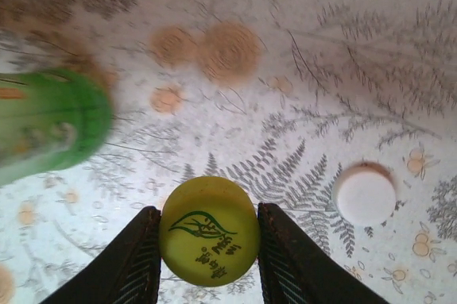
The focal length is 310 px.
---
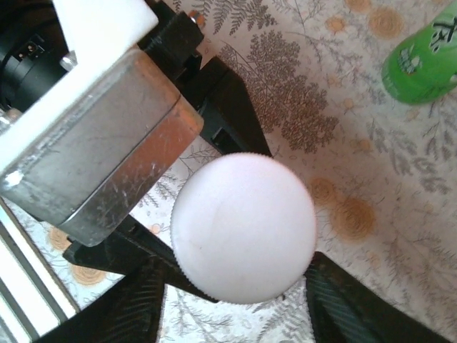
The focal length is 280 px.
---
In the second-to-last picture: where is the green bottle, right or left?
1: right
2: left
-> 2
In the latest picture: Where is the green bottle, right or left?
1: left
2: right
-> 2
